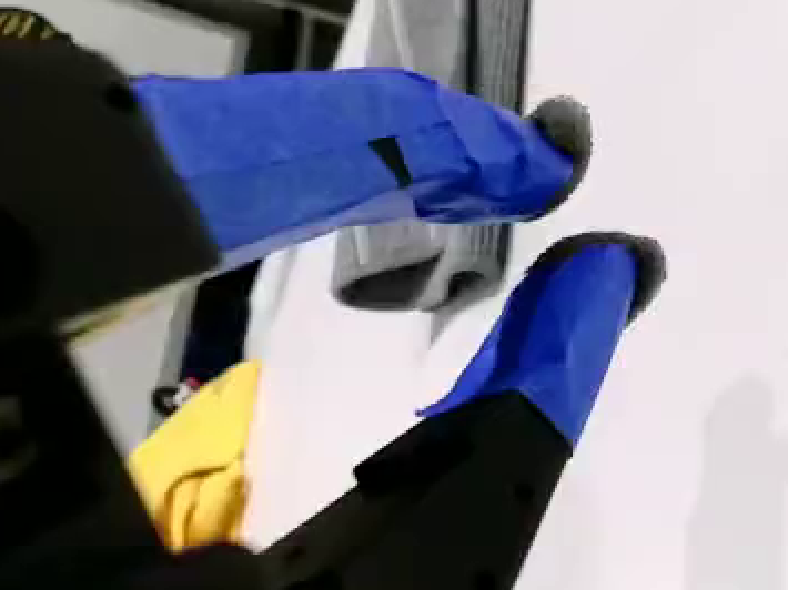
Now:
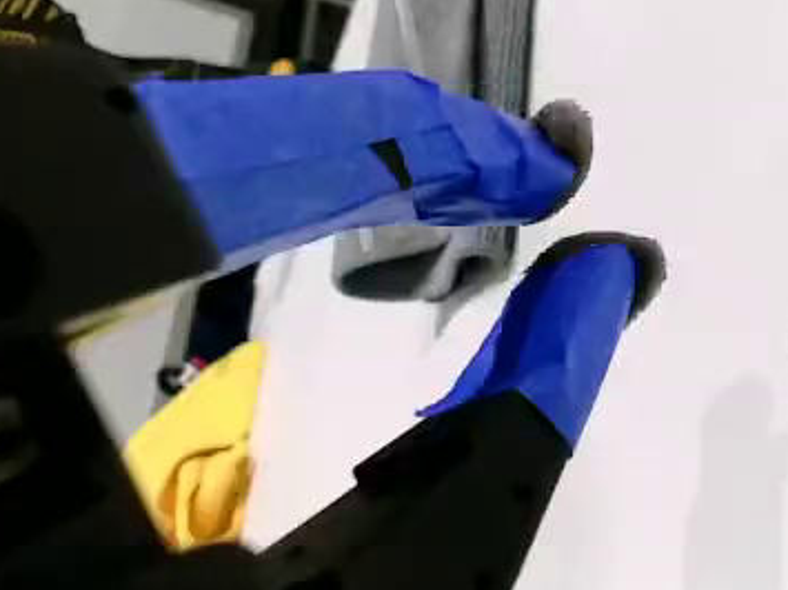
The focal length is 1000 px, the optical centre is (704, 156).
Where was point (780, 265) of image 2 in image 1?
[779, 266]
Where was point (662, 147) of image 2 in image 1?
[659, 152]
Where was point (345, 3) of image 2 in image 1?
[340, 20]
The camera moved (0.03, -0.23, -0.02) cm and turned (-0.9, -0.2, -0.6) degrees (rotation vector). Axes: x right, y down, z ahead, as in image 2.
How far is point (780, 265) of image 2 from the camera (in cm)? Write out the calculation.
In image 1: (779, 266)
Lens distortion: small
Without the rotation = (779, 266) rotated by (0.9, 0.2, 0.6) degrees = (781, 251)
Shift in y = 251 − 265 = -14 px
Pixels from centre = 251 − 156 = 95 px
Depth = (focal length × move down − pixels from centre × move ahead) / shift = (1000 × (-0.23) − 95 × (-0.02)) / (-14) = (-230 − (-1.9)) / (-14) = -228.1 / (-14) = 16.3 cm
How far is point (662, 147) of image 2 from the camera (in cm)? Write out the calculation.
In image 1: (659, 152)
Lens distortion: small
Without the rotation = (659, 152) rotated by (0.9, 0.2, 0.6) degrees = (663, 136)
Shift in y = 136 − 147 = -11 px
Pixels from centre = 136 − 156 = -20 px
Depth = (focal length × move down − pixels from centre × move ahead) / shift = (1000 × (-0.23) − (-20) × (-0.02)) / (-11) = (-230 − 0.4) / (-11) = -230.4 / (-11) = 20.9 cm
